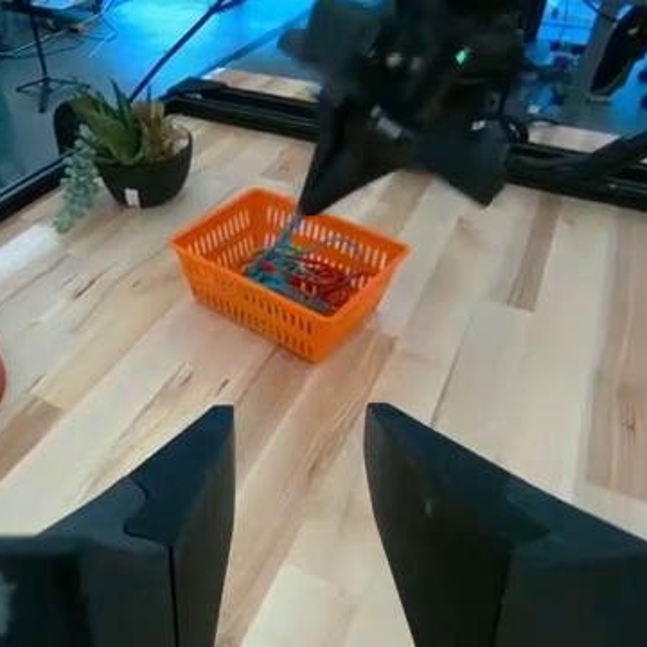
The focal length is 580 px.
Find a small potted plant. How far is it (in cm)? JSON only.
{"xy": [133, 146], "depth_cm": 53.9}
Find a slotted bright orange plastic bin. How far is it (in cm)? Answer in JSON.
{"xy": [241, 227], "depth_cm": 50.9}
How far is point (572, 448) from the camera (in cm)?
37.0
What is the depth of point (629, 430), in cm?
38.0
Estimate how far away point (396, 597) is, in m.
0.30
